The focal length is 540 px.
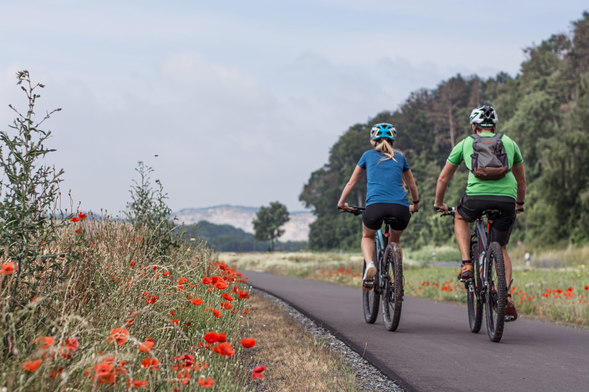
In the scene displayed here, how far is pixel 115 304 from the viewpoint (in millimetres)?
3781

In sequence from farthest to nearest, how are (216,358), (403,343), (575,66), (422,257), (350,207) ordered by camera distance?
1. (575,66)
2. (422,257)
3. (350,207)
4. (403,343)
5. (216,358)

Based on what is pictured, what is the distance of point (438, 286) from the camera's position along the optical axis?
11.4 meters

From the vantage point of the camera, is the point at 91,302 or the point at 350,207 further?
the point at 350,207

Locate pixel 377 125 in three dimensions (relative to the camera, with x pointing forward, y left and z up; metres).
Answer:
(6.25, -0.97, 0.83)

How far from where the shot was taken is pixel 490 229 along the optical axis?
18.2 ft

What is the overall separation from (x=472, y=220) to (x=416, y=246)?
6349 centimetres

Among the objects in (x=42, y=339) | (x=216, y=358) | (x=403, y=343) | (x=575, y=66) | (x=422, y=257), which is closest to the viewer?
(x=42, y=339)

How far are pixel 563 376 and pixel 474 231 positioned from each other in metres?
2.07

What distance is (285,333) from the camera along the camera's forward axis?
5.60 meters

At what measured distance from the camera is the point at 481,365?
14.5 feet

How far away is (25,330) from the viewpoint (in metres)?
2.79

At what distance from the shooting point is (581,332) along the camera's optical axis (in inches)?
259

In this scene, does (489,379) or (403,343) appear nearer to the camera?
(489,379)

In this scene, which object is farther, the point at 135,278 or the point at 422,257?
the point at 422,257

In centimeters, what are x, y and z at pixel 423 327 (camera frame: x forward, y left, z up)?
(653, -157, -159)

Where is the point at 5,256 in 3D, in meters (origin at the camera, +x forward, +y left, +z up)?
(2.94, 1.58, -0.33)

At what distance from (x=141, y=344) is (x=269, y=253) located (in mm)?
38768

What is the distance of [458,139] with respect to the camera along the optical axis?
221ft

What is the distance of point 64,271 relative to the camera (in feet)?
13.0

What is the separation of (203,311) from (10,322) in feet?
5.99

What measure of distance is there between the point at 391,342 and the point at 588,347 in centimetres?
209

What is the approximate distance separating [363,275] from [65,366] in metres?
3.90
